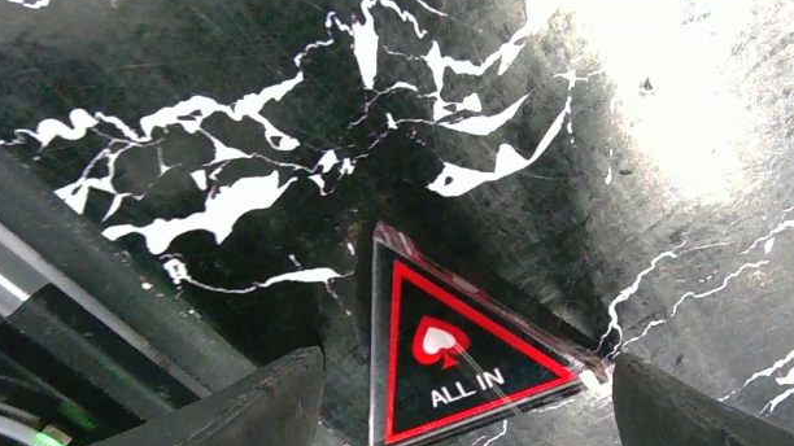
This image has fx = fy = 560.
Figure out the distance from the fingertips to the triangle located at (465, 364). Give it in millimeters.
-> 4 mm.
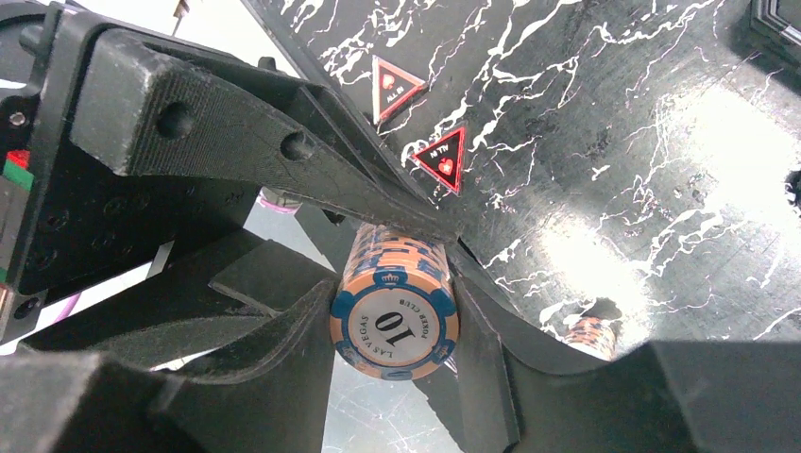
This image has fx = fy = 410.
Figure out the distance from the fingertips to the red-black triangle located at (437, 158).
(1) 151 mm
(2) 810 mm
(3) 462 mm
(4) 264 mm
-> 4
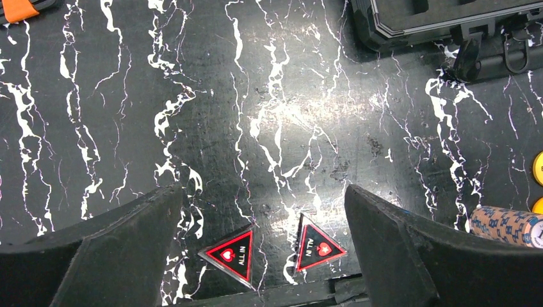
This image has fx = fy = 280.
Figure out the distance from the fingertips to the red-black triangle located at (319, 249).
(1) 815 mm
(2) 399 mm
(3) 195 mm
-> 3
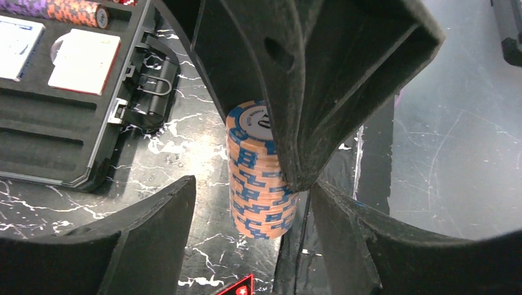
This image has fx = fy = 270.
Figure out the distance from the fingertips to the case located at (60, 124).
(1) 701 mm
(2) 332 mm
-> 2
